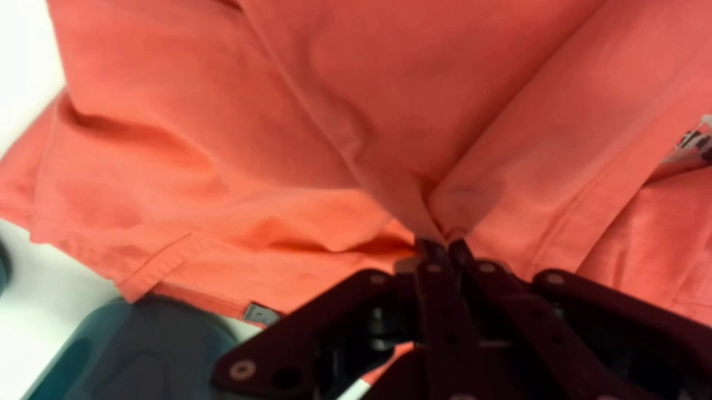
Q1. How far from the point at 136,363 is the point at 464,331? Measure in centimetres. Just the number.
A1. 19.5

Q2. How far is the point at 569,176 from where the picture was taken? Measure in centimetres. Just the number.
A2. 14.9

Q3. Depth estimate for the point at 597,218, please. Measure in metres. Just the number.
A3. 0.177

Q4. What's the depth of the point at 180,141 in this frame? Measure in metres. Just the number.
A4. 0.158

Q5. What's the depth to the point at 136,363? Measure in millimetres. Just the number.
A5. 215

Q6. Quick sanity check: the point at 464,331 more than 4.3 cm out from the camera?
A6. Yes.

